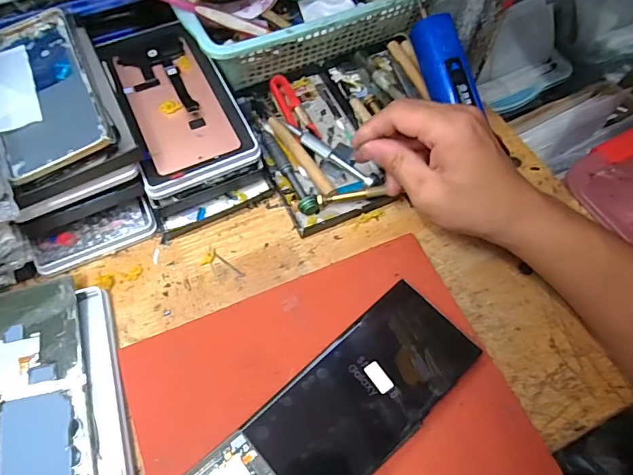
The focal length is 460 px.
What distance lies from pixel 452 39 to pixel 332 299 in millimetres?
249

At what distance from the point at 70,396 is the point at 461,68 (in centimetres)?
40.6

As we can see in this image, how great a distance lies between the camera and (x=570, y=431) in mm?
328

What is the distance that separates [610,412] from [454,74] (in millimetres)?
286

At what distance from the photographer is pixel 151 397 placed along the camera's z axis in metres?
0.33

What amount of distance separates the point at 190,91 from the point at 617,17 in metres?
0.59

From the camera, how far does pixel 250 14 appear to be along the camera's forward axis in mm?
456

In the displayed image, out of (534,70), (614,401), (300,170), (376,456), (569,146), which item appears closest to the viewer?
(376,456)

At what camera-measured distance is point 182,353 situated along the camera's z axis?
13.51 inches

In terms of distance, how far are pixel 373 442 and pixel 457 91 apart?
0.29m

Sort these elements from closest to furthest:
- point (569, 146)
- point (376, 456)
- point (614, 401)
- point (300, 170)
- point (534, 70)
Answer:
point (376, 456) < point (614, 401) < point (300, 170) < point (569, 146) < point (534, 70)

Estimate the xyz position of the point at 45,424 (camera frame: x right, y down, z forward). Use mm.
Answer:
(-189, 130, 310)

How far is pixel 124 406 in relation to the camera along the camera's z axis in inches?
12.68

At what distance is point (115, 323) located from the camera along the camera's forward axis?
353 millimetres

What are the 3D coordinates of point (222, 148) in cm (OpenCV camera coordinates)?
(-7.9, -7.5, 38.0)

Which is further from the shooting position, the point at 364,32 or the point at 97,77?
the point at 364,32

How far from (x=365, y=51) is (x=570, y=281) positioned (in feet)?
0.96

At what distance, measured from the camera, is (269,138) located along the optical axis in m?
0.43

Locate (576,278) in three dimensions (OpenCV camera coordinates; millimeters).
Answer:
(175, 28, 321)

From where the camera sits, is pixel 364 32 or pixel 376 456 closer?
pixel 376 456

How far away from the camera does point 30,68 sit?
0.35 meters

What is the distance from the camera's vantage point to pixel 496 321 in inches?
14.36

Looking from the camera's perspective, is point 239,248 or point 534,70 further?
point 534,70
